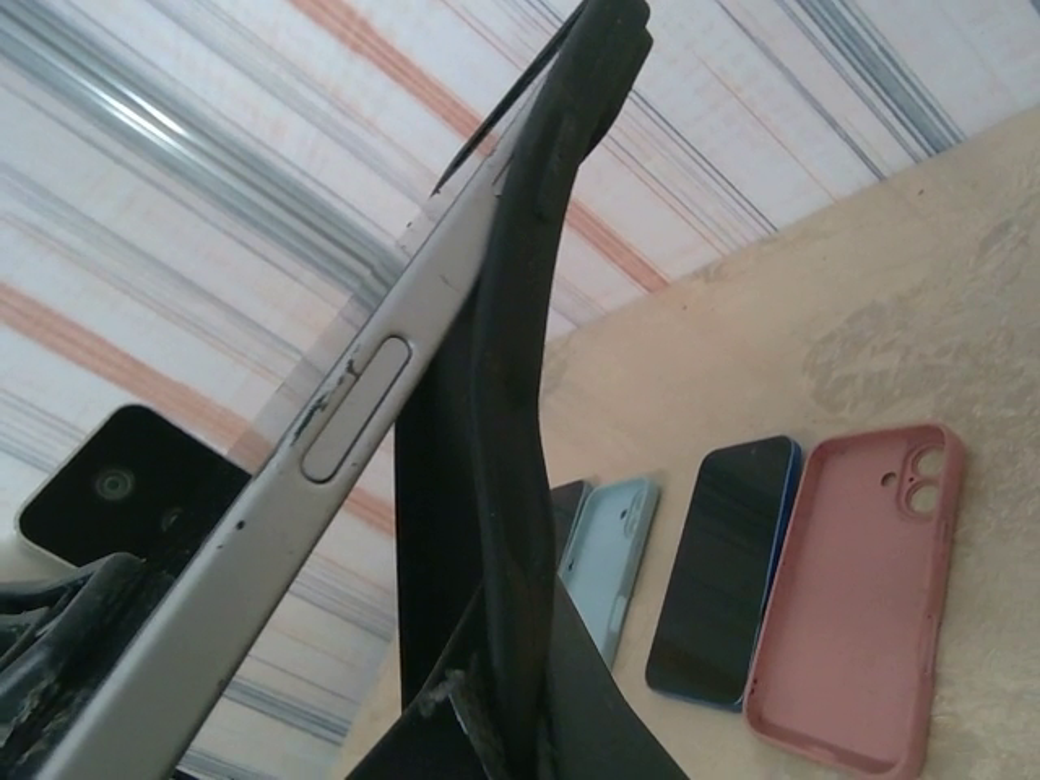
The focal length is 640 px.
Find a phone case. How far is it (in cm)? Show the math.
Position in the image: (842, 670)
Edge pixels: (774, 583), (941, 606)
Size in pixels = √((941 − 774)² + (606 − 583)²) = 169 px
True size ≈ 7.3 cm
Distance = focal length × true size ÷ size in pixels = 640 × 7.3 ÷ 169 = 27.6 cm
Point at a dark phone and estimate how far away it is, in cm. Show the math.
Position in the image: (142, 480)
Edge pixels: (73, 457), (173, 535)
Size in pixels = √((173 − 73)² + (535 − 457)²) = 127 px
True size ≈ 3.0 cm
Distance = focal length × true size ÷ size in pixels = 640 × 3.0 ÷ 127 = 15.1 cm
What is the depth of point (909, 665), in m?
0.242
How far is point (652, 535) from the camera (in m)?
0.420
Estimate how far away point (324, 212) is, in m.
0.761
